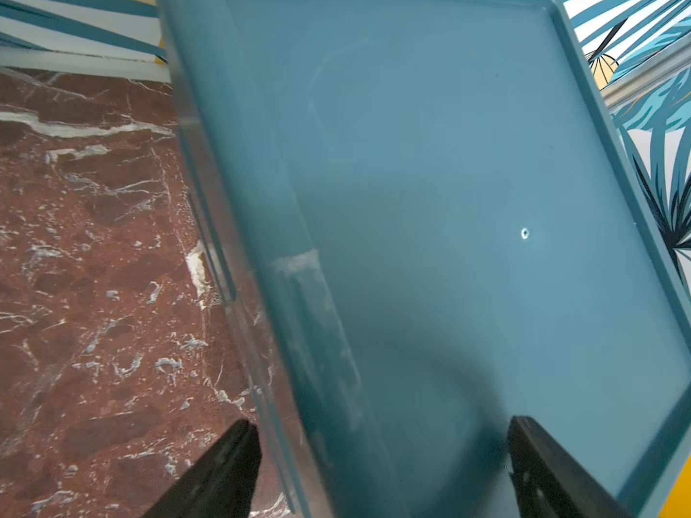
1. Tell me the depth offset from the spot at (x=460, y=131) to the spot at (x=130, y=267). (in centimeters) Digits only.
15.6
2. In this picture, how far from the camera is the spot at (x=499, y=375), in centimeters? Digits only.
9.8
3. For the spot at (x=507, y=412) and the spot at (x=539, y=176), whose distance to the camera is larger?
spot at (x=539, y=176)
